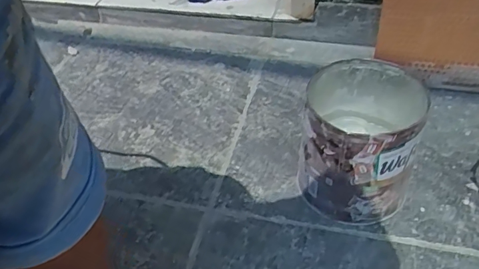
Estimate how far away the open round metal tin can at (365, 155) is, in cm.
58.2
